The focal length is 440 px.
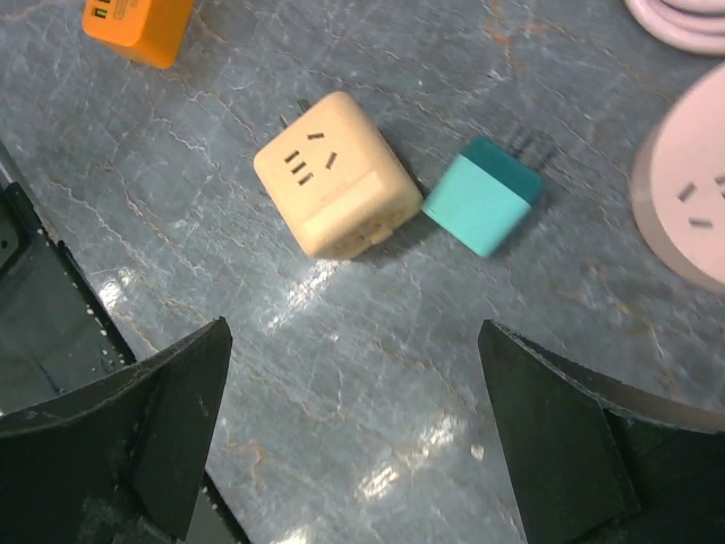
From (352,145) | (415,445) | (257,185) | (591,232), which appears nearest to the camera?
(352,145)

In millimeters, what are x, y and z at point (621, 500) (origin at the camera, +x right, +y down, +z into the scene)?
(41, 36, 69)

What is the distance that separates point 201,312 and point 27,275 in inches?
6.06

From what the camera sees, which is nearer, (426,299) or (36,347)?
(426,299)

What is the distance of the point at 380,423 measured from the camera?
246 millimetres

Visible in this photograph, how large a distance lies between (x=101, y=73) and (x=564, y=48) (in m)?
0.30

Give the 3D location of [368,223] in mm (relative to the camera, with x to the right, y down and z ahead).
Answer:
(4, -23, 202)

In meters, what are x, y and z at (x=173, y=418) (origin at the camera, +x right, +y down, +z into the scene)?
(-0.046, 0.036, 0.108)

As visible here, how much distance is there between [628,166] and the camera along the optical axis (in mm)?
210

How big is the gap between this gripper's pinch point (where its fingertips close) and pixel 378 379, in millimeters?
106

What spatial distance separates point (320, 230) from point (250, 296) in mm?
96

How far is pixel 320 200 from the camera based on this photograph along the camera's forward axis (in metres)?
0.20

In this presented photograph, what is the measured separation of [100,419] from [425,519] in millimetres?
209

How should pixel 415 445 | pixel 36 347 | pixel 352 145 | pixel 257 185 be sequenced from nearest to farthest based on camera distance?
pixel 352 145 < pixel 415 445 < pixel 257 185 < pixel 36 347

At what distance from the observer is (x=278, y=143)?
203 mm

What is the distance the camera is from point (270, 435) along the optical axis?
0.27m

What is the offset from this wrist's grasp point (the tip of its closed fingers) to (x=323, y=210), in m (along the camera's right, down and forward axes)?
(-0.014, -0.048, 0.046)

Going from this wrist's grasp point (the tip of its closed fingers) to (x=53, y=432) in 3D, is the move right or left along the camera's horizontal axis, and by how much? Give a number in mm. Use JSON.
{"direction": "left", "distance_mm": 46}

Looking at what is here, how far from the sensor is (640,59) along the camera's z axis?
20.9 cm

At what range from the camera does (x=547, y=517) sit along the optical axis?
0.10 m

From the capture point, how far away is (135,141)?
0.986ft

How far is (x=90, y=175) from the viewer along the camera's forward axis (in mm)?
313

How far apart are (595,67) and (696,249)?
0.10 metres

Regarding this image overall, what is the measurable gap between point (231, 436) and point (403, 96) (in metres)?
0.23

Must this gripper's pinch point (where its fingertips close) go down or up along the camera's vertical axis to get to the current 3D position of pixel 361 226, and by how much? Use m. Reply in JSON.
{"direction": "up", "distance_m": 0.042}

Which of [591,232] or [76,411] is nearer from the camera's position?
[76,411]
